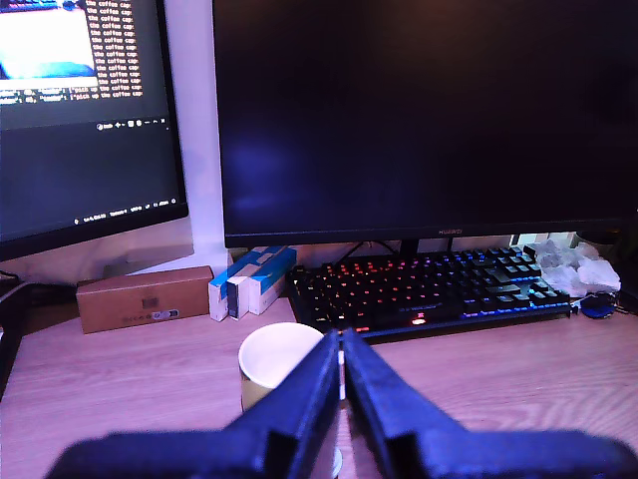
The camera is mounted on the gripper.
foreground pick, point 130,233 vs the coffee cup @ 271,360 ... the coffee cup @ 271,360
depth to point 288,172 ... 0.470 meters
point 219,116 observed depth ... 0.434 meters
